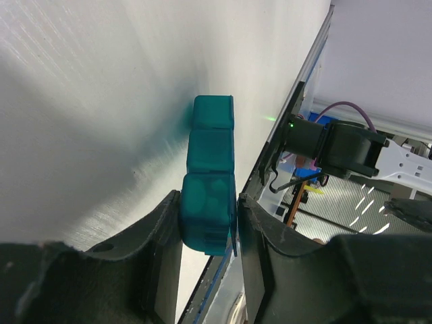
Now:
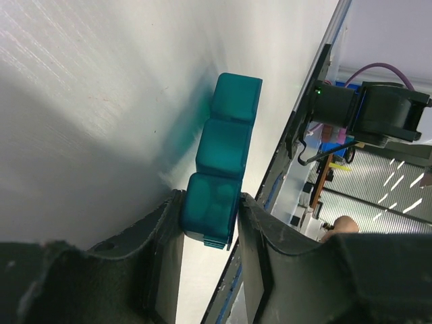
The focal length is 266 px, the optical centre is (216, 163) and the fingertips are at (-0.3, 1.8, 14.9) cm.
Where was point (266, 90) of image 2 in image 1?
[241, 119]
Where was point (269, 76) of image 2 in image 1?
[244, 110]
